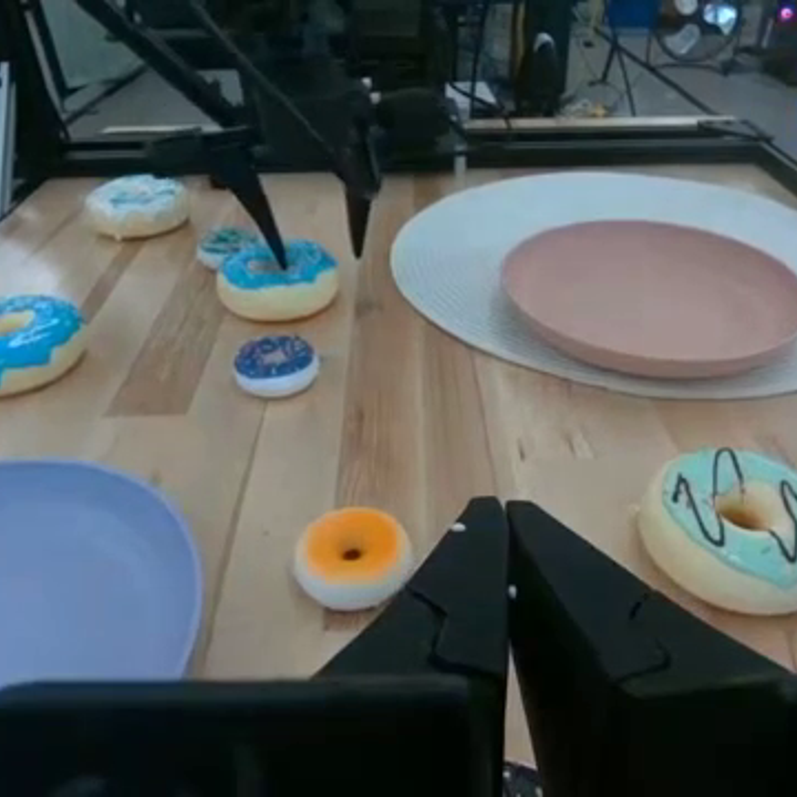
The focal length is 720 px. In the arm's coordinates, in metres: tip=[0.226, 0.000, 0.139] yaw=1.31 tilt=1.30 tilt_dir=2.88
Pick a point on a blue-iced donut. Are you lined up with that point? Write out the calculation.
Blue-iced donut: pixel (266, 291)
Going straight down, the gripper lands: below the image
Error right in the image ≈ -0.116 m
Error up in the image ≈ 0.341 m
Image right, in the arm's axes = (cos(yaw), sin(yaw)) = (cos(1.31), sin(1.31)) = (0.258, 0.966)
Image up, in the arm's axes = (-sin(yaw), cos(yaw)) = (-0.966, 0.258)
Move = error right × image right + error up × image up = -0.116 × (0.258, 0.966) + 0.341 × (-0.966, 0.258) = (-0.359, -0.024) m
Goal = tip + move = (0.226, 0.000) + (-0.359, -0.024) = (-0.133, -0.024) m
Length of the move = √((-0.359)² + (-0.024)²) = 0.360 m
Lined up (within 0.02 m)? 0.360 ≥ 0.02, so no
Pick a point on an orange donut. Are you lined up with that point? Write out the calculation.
Orange donut: pixel (355, 545)
Going straight down, the gripper lands: below the image
Error right in the image ≈ -0.039 m
Error up in the image ≈ 0.132 m
Image right, in the arm's axes = (cos(yaw), sin(yaw)) = (cos(1.31), sin(1.31)) = (0.258, 0.966)
Image up, in the arm's axes = (-sin(yaw), cos(yaw)) = (-0.966, 0.258)
Move = error right × image right + error up × image up = -0.039 × (0.258, 0.966) + 0.132 × (-0.966, 0.258) = (-0.138, -0.004) m
Goal = tip + move = (0.226, 0.000) + (-0.138, -0.004) = (0.088, -0.004) m
Length of the move = √((-0.138)² + (-0.004)²) = 0.138 m
Lined up (within 0.02 m)? 0.138 ≥ 0.02, so no
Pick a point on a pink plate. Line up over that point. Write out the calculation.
Pink plate: pixel (649, 297)
Going straight down, the gripper lands: below the image
Error right in the image ≈ 0.138 m
Error up in the image ≈ 0.359 m
Image right, in the arm's axes = (cos(yaw), sin(yaw)) = (cos(1.31), sin(1.31)) = (0.258, 0.966)
Image up, in the arm's axes = (-sin(yaw), cos(yaw)) = (-0.966, 0.258)
Move = error right × image right + error up × image up = 0.138 × (0.258, 0.966) + 0.359 × (-0.966, 0.258) = (-0.311, 0.226) m
Goal = tip + move = (0.226, 0.000) + (-0.311, 0.226) = (-0.085, 0.226) m
Length of the move = √((-0.311)² + 0.226²) = 0.384 m
Lined up before moving (within 0.02 m)? 0.384 ≥ 0.02, so no
